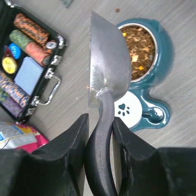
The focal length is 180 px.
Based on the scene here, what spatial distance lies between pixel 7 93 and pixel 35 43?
18.6 centimetres

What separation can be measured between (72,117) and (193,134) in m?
0.310

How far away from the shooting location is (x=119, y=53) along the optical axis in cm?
16.1

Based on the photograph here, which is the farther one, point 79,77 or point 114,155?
point 79,77

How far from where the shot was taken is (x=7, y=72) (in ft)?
1.856

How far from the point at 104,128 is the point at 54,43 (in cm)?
41.6

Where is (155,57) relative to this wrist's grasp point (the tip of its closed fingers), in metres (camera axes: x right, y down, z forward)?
(0.107, -0.094, 0.181)

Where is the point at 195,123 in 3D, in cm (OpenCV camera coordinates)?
(21.4, 5.6, 37.9)

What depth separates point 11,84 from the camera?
0.539 m

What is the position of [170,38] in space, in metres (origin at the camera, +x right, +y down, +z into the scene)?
(0.155, -0.128, 0.372)

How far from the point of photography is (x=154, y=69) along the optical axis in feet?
1.093

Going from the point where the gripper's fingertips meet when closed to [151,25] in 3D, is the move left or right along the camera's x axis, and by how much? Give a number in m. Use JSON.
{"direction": "right", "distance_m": 0.101}

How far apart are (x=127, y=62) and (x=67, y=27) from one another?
37.7 centimetres

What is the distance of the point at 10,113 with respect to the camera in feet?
1.787

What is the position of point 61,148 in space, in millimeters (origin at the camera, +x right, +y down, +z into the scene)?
(-16, 23, 79)

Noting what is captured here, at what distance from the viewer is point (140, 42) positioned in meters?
0.349

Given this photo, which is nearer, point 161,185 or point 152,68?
point 161,185

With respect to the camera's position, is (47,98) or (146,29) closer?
(146,29)

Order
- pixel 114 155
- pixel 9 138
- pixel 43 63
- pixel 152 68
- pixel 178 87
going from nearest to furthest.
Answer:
pixel 114 155, pixel 152 68, pixel 178 87, pixel 9 138, pixel 43 63

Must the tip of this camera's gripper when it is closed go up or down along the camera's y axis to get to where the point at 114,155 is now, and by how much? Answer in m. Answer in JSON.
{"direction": "down", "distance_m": 0.020}

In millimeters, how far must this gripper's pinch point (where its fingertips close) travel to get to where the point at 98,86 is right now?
28

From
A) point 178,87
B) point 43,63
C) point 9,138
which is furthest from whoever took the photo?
point 43,63

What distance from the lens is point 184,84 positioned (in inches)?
15.00

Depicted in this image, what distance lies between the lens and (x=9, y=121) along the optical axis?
61.3cm

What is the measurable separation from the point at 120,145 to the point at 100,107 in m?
0.061

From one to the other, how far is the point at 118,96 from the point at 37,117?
454 mm

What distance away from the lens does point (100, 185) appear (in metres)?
0.094
